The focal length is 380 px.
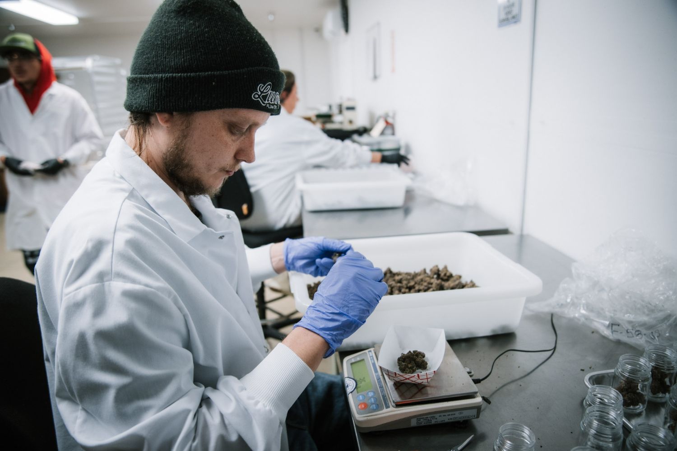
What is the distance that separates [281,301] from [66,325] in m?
2.46

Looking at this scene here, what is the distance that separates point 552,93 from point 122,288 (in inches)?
57.6

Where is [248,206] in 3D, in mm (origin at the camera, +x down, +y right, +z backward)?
(-110, -524, -2219)

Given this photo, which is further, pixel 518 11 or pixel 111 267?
pixel 518 11

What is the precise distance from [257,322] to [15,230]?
2.84 m

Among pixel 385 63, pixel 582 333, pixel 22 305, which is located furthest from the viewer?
pixel 385 63

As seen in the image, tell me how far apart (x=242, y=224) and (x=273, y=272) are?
109 cm

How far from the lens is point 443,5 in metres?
2.18

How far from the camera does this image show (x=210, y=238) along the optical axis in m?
0.90

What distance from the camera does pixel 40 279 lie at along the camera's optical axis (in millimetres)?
704

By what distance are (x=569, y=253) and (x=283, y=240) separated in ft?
4.97

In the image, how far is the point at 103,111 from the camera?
6285 millimetres

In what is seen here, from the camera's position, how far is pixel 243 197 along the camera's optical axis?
7.19 ft

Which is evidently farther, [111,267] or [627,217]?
[627,217]

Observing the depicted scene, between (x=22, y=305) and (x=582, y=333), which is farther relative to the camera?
(x=582, y=333)

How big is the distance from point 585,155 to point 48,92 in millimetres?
3303

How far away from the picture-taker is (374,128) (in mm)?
3678

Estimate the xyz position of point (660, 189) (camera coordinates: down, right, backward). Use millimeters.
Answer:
(-96, 865, -1028)

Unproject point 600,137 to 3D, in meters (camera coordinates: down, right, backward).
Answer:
(-0.27, 0.81, -1.19)

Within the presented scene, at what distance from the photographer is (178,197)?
0.82m

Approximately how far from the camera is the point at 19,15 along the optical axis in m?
5.70

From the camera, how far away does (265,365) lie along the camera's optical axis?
754mm

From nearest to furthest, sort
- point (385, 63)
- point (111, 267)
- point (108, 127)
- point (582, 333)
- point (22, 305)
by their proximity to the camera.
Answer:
point (111, 267)
point (22, 305)
point (582, 333)
point (385, 63)
point (108, 127)
